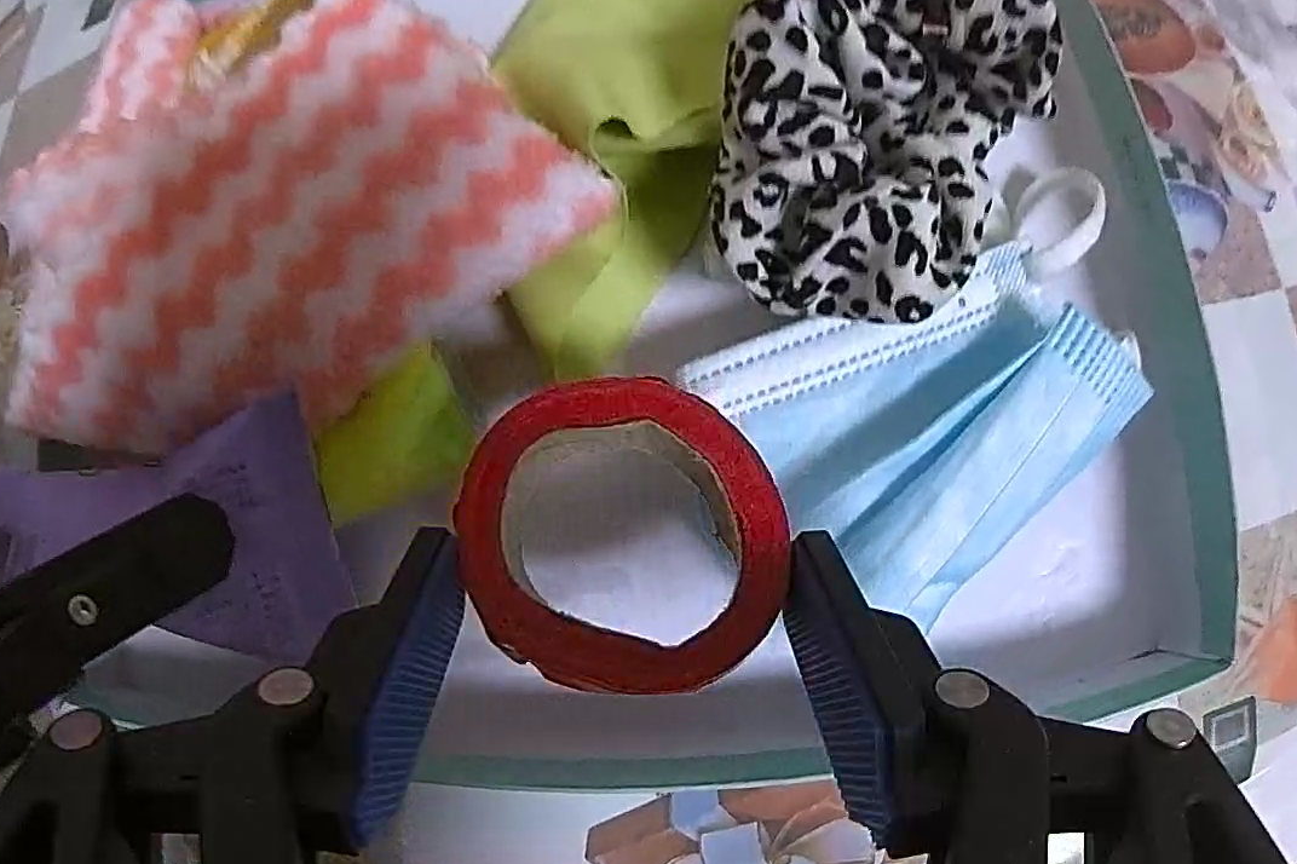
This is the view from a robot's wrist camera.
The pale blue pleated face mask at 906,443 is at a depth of 14cm.
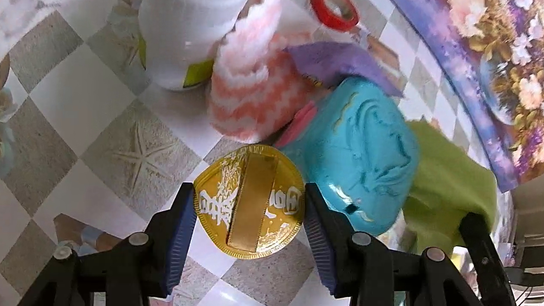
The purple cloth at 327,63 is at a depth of 18cm.
